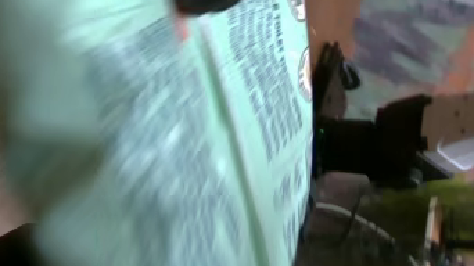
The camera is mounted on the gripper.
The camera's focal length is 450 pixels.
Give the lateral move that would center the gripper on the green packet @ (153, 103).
1.3 centimeters to the left
